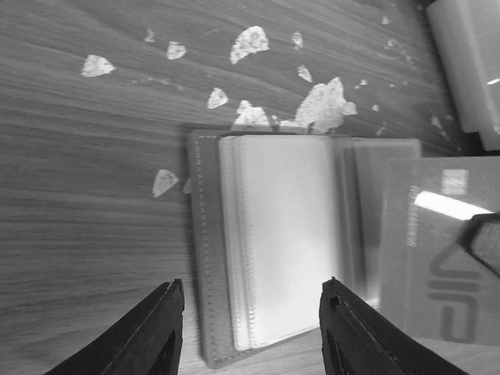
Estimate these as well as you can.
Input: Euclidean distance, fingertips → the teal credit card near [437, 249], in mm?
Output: 91 mm
